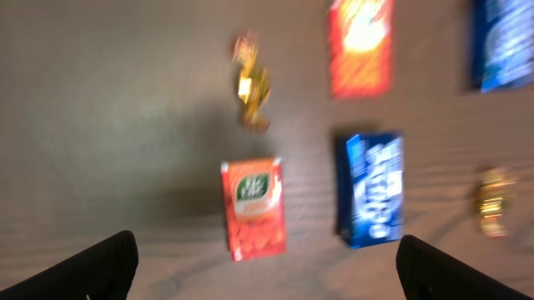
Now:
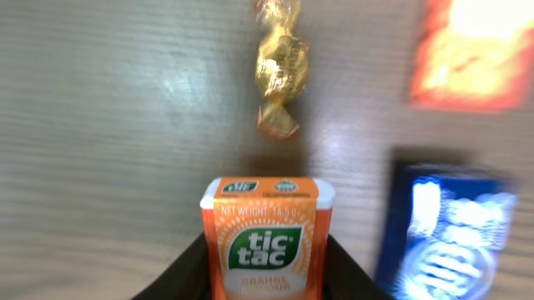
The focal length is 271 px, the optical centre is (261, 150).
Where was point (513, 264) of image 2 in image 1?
[420, 191]
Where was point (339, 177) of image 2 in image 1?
[301, 151]
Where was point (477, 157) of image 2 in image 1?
[380, 126]
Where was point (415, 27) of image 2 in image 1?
[326, 53]
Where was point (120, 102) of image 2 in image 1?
[147, 121]
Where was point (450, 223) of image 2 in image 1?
[372, 164]
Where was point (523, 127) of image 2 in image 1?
[399, 103]
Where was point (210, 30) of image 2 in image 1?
[204, 68]
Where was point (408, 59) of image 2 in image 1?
[326, 71]
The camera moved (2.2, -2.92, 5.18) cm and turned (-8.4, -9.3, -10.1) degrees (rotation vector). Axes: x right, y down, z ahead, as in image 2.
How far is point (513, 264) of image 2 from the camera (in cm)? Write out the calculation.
Same point in image 1: (420, 191)
Lens distortion: small
Without the rotation = (420, 191) rotated by (8.4, 9.3, 10.1) degrees = (474, 187)
Shift in y = 187 - 264 = -77 px
Pixels from centre = 187 - 150 = 37 px
Depth = (focal length * move down - pixels from centre * move ahead) / shift = (271 * (-2.92) - 37 * 5.18) / (-77) = (-791.32 - 191.66) / (-77) = -982.98 / (-77) = 12.8 cm
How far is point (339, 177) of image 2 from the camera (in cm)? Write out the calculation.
Same point in image 1: (301, 151)
Lens distortion: small
Without the rotation = (301, 151) rotated by (8.4, 9.3, 10.1) degrees = (351, 122)
Shift in y = 122 - 177 = -55 px
Pixels from centre = 122 - 150 = -28 px
Depth = (focal length * move down - pixels from centre * move ahead) / shift = (271 * (-2.92) - (-28) * 5.18) / (-55) = (-791.32 - (-145.04)) / (-55) = -646.28 / (-55) = 11.8 cm
